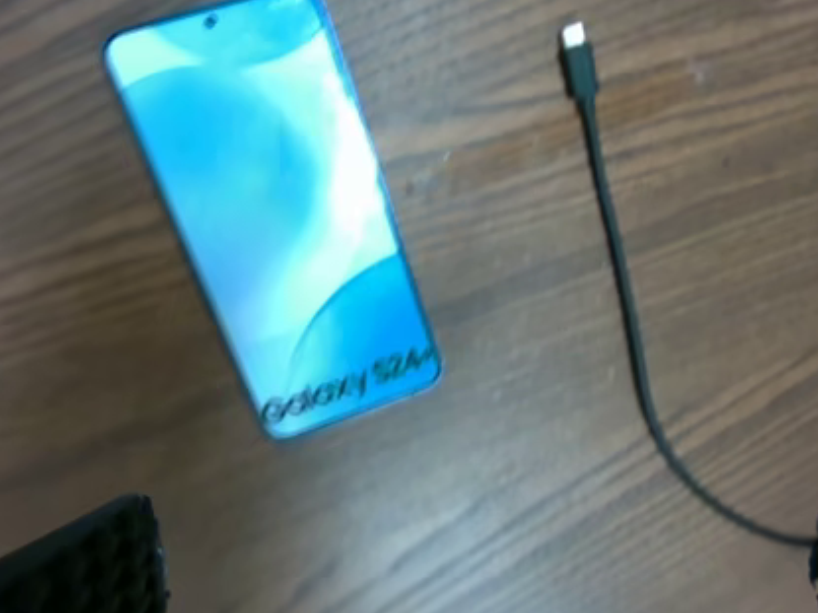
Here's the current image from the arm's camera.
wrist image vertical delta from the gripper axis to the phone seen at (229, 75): up 4.6 cm
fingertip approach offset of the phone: 16.0 cm
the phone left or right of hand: left
